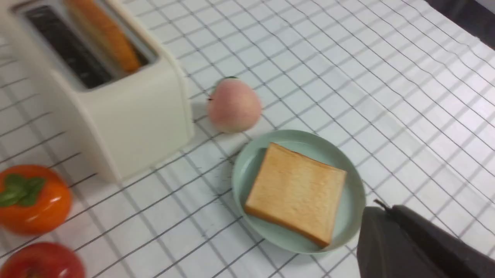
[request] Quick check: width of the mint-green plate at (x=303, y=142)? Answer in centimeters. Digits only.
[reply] 18.7
